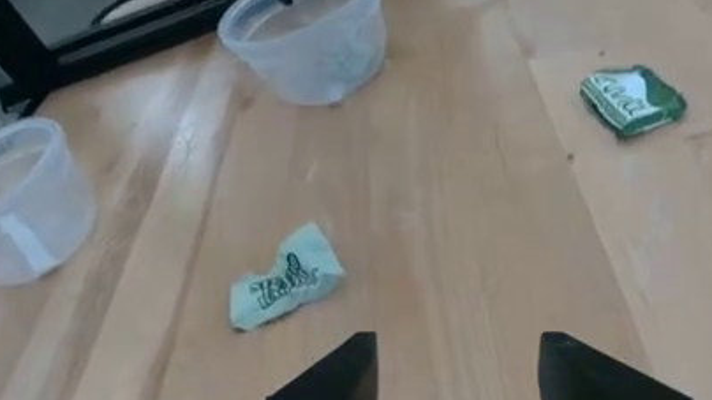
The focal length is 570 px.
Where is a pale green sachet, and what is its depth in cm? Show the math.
Position in the image: (302, 279)
Edge pixels: (237, 326), (330, 246)
Span in pixels = sqrt((330 - 237)**2 + (326 - 246)**2) = 123 px
True span ~ 5.3 cm
Distance = focal length * true span / span in pixels = 570 * 5.3 / 123 = 24.6 cm
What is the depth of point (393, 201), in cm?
26.9
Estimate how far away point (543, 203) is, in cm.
23.8
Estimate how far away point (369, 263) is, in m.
0.247
